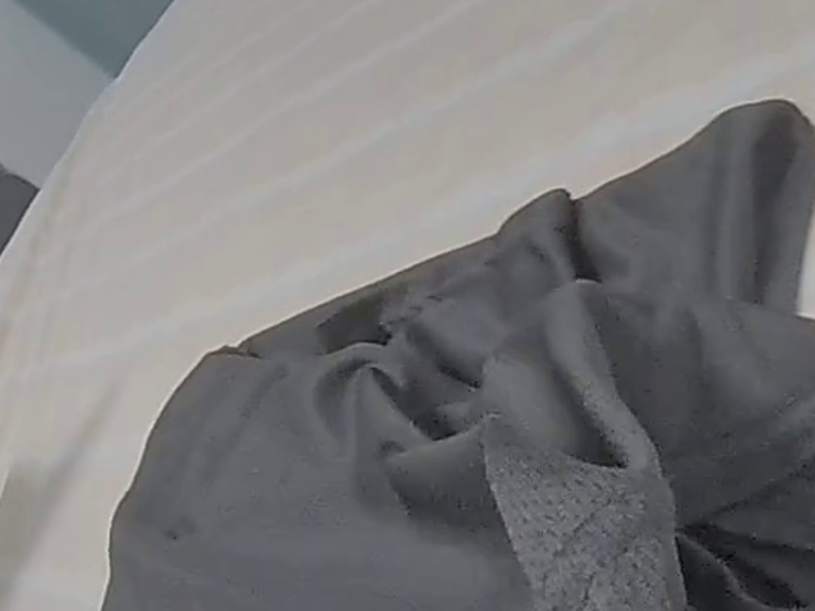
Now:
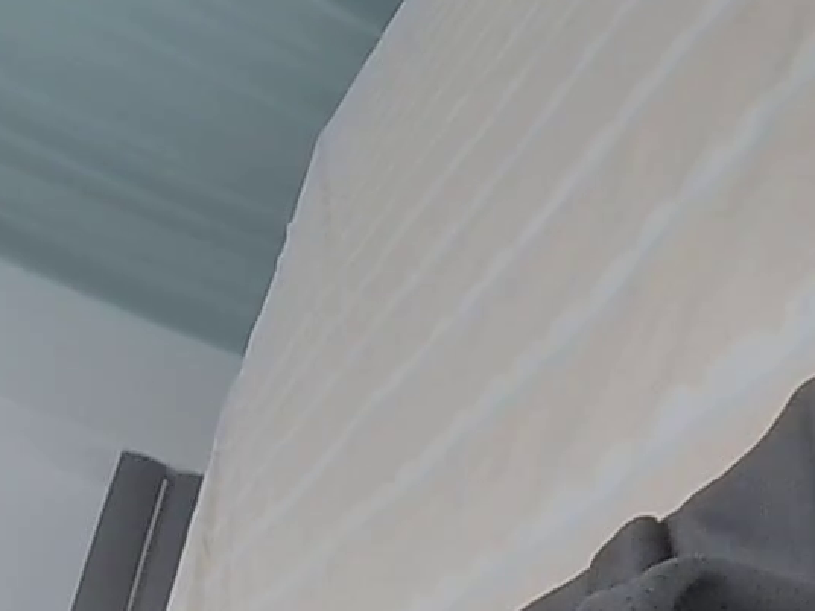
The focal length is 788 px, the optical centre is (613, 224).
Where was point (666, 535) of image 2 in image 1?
[577, 208]
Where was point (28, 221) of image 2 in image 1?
out of view
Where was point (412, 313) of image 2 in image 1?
[347, 40]
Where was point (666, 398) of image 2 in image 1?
[596, 123]
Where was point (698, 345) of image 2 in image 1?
[635, 90]
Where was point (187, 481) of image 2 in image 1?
[17, 182]
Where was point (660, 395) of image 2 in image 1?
[591, 121]
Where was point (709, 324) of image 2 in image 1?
[649, 77]
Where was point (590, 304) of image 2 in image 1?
[542, 50]
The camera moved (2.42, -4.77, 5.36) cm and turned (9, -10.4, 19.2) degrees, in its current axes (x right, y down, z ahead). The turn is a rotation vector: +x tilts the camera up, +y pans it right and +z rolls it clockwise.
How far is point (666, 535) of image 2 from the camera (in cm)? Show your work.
Same point in image 1: (577, 208)
Lens distortion: too large to triangulate
Depth by eye ≈ 18.6 cm
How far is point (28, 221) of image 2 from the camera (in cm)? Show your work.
Same point in image 1: out of view, so can't triangulate
Depth by eye ≈ 204.4 cm
